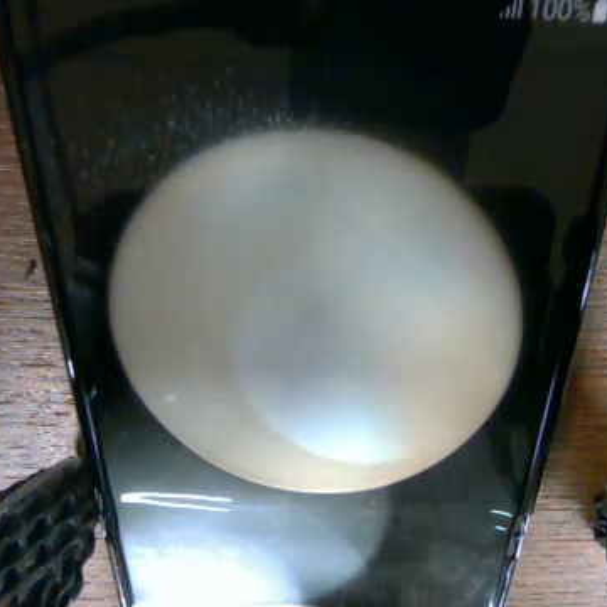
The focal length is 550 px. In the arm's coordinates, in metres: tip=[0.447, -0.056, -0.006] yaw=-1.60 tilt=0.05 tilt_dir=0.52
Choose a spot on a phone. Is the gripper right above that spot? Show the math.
Phone: at (486, 83)
Where the gripper would land: (356, 498)
Gap right in the picture ≈ 0.016 m
Gap up in the picture ≈ 0.067 m
Picture right, in the arm's axes = (cos(yaw), sin(yaw)) = (cos(-1.60), sin(-1.60)) = (-0.029, -1.000)
Picture up, in the arm's axes = (-sin(yaw), cos(yaw)) = (1.000, -0.029)
Move = gap right · picture right + gap up · picture up = 0.016 · (-0.029, -1.000) + 0.067 · (1.000, -0.029) = (0.067, -0.018) m
Target = tip + move = (0.447, -0.056) + (0.067, -0.018) = (0.514, -0.074) m
Length of the move = √(0.067² + (-0.018)²) = 0.069 m
Lined up (within 0.02 m)? 0.069 ≥ 0.02, so no
